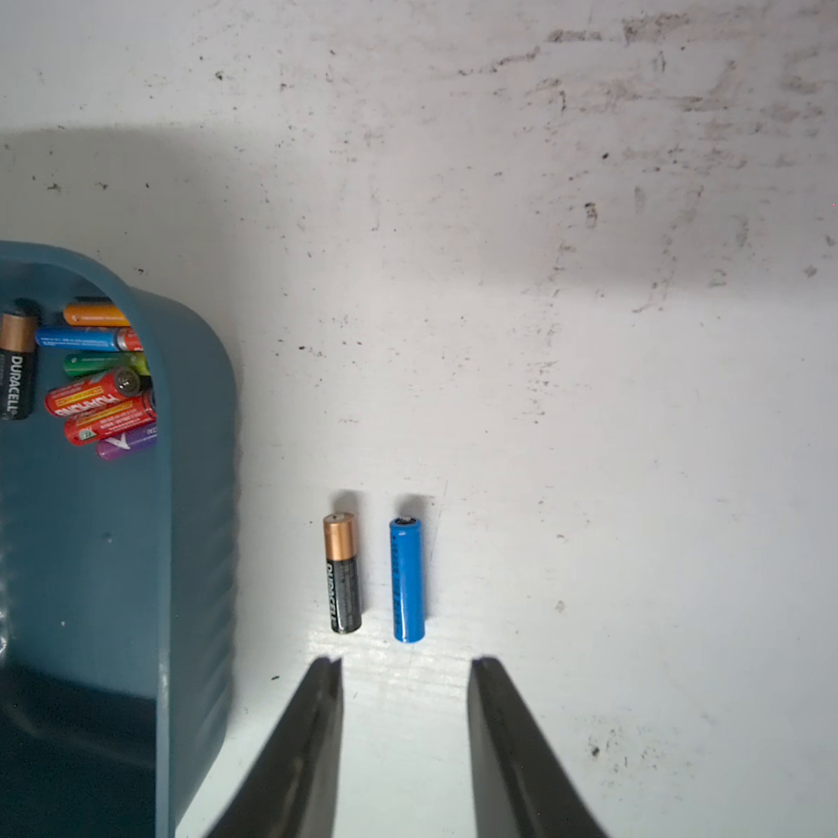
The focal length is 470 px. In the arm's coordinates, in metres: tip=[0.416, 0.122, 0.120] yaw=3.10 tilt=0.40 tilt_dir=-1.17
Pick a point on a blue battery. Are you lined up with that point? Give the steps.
Blue battery: pixel (406, 580)
Going straight down, the gripper lands at: (440, 516)
Offset right in the image ~ -0.013 m
Offset up in the image ~ -0.024 m
Image right, in the arm's axes = (cos(yaw), sin(yaw)) = (cos(3.10), sin(3.10)) = (-0.999, 0.042)
Image up, in the arm's axes = (-sin(yaw), cos(yaw)) = (-0.042, -0.999)
Move = offset right * image right + offset up * image up = -0.013 * (-0.999, 0.042) + (-0.024) * (-0.042, -0.999) = (0.014, 0.023) m
New position = tip + move = (0.416, 0.122) + (0.014, 0.023) = (0.430, 0.145) m
Distance to move = sqrt(0.014**2 + 0.023**2) = 0.027 m
Lined up (within 0.02 m)? 0.027 >= 0.02, so no
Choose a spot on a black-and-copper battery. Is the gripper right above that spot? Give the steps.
Black-and-copper battery: pixel (341, 572)
Going straight down, the gripper lands at: (440, 516)
Offset right in the image ~ -0.041 m
Offset up in the image ~ -0.023 m
Image right, in the arm's axes = (cos(yaw), sin(yaw)) = (cos(3.10), sin(3.10)) = (-0.999, 0.042)
Image up, in the arm's axes = (-sin(yaw), cos(yaw)) = (-0.042, -0.999)
Move = offset right * image right + offset up * image up = -0.041 * (-0.999, 0.042) + (-0.023) * (-0.042, -0.999) = (0.042, 0.021) m
New position = tip + move = (0.416, 0.122) + (0.042, 0.021) = (0.458, 0.143) m
Distance to move = sqrt(0.042**2 + 0.021**2) = 0.047 m
Lined up (within 0.02 m)? 0.047 >= 0.02, so no
